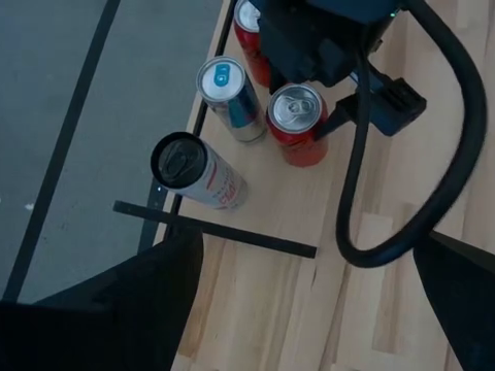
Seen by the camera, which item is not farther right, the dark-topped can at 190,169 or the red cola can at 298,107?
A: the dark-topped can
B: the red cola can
A
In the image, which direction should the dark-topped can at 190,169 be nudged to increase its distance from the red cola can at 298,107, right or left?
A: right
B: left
B
